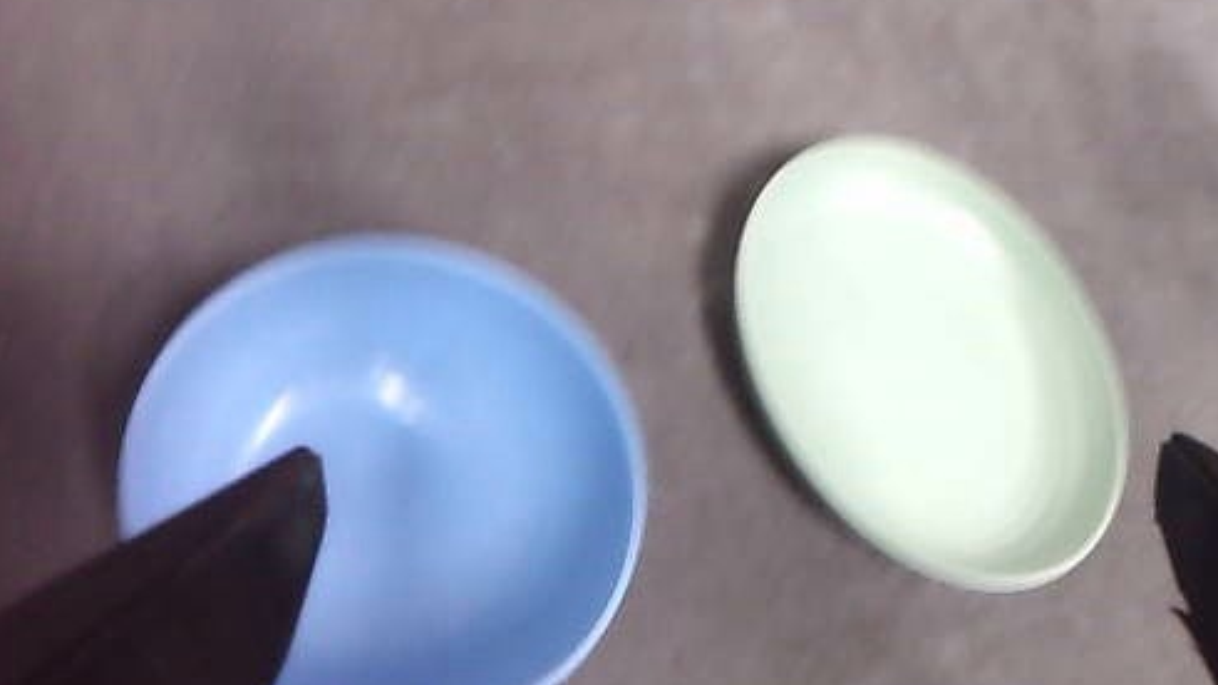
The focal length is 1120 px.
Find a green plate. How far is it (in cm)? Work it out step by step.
Position in the image: (929, 356)
Edge pixels: (794, 158), (1068, 569)
Apparent span = sqrt((1068 - 794)**2 + (569 - 158)**2) = 494 px
Real span ~ 19.9 cm
Depth = focal length * real span / apparent span = 1120 * 19.9 / 494 = 45.1 cm
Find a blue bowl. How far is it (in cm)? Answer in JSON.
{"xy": [465, 413], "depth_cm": 36.6}
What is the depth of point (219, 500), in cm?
10.8
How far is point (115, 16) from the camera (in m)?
0.383
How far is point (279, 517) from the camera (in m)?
0.112
